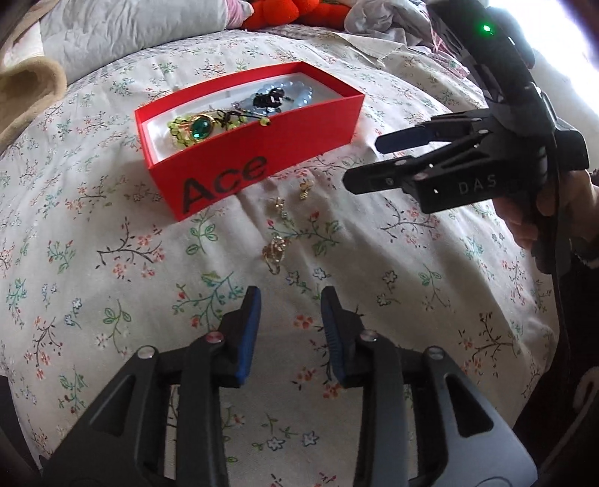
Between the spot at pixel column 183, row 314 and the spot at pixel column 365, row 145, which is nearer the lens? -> The spot at pixel column 183, row 314.
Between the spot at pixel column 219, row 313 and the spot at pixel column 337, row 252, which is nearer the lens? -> The spot at pixel column 219, row 313.
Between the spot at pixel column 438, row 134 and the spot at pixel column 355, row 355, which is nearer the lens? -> The spot at pixel column 355, row 355.
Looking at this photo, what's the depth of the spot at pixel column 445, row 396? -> 4.4 cm.
